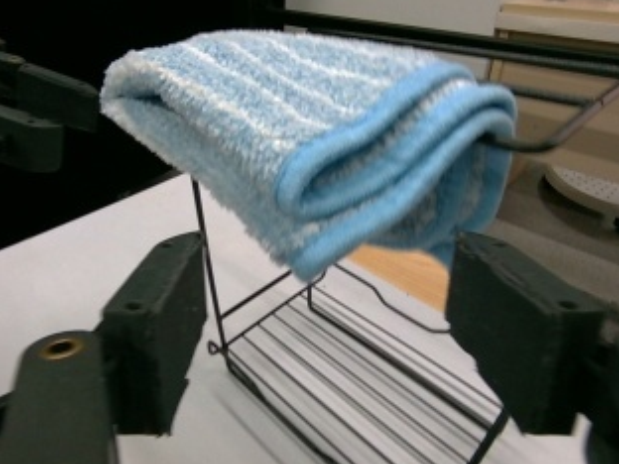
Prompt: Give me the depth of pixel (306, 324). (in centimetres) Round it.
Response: About 42 cm from the camera.

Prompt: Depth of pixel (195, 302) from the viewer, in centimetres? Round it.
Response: Its depth is about 9 cm.

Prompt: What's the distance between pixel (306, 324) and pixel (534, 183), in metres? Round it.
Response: About 1.76 m apart.

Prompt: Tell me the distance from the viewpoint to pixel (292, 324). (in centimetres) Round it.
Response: Looks like 42 cm.

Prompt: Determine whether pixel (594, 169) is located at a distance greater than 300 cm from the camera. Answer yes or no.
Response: No.

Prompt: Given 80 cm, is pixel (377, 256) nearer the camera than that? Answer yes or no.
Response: Yes.

